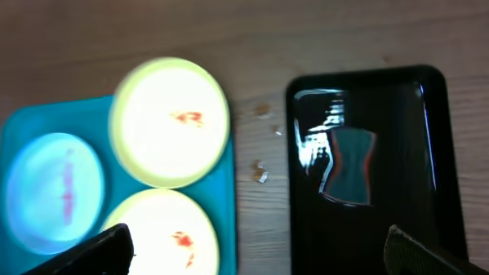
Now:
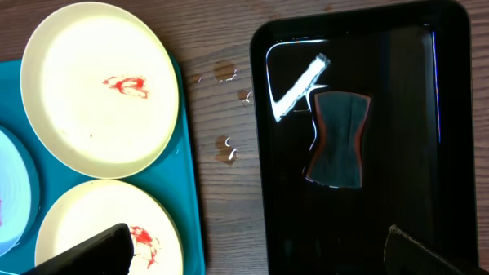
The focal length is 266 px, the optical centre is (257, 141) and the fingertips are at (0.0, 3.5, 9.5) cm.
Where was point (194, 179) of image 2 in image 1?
[233, 193]
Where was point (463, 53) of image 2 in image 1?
[443, 104]
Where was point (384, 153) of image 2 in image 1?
[388, 177]
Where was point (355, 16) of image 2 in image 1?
[363, 74]
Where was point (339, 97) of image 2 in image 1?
[350, 132]
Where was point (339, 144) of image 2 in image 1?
[351, 168]
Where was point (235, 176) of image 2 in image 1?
[265, 193]
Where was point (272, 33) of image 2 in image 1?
[300, 84]
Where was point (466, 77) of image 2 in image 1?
[447, 122]
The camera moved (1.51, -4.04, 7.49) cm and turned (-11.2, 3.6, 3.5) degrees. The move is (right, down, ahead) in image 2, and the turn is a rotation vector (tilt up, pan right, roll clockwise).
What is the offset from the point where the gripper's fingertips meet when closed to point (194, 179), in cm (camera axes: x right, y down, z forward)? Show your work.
In image 1: (233, 193)
Lens distortion: small
Without the rotation = (233, 193) rotated by (11.2, -3.6, -3.5) degrees = (218, 142)
Disparity in y = 142 - 179 = -37 px
Pixels from centre = 142 - 141 = 1 px
Depth = (focal length * move down - pixels from centre * move ahead) / disparity = (266 * (-4.04) - 1 * 7.49) / (-37) = (-1074.64 - 7.49) / (-37) = -1082.13 / (-37) = 29.2 cm
Right of the camera = (x - centre x) * depth / focal length = (194 - 257) * 29.2 / 266 = -6.9 cm
Down from the camera = (y - centre y) * depth / focal length = (179 - 141) * 29.2 / 266 = 4.2 cm
Offset = (right, down, depth) - fingertips = (-6.9, 4.2, 29.2) - (0.0, 3.5, 9.5) = (-6.9, 0.7, 19.7) cm
Between the fingers? no
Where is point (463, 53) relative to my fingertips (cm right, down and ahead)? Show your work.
In image 1: (443, 104)
Lens distortion: small
Without the rotation = (443, 104) rotated by (11.2, -3.6, -3.5) degrees = (424, 40)
Disparity in x = 424 - 463 = -39 px
Pixels from centre = 424 - 257 = 167 px
Depth = (focal length * move right - pixels from centre * move ahead) / disparity = (266 * 1.51 - 167 * 7.49) / (-39) = (401.66 - 1250.83) / (-39) = -849.17 / (-39) = 21.8 cm
Right of the camera: about 17.2 cm
Down from the camera: about -7.3 cm
Offset = (right, down, depth) - fingertips = (17.2, -7.3, 21.8) - (0.0, 3.5, 9.5) = (17.2, -10.8, 12.3) cm
Between the fingers? no
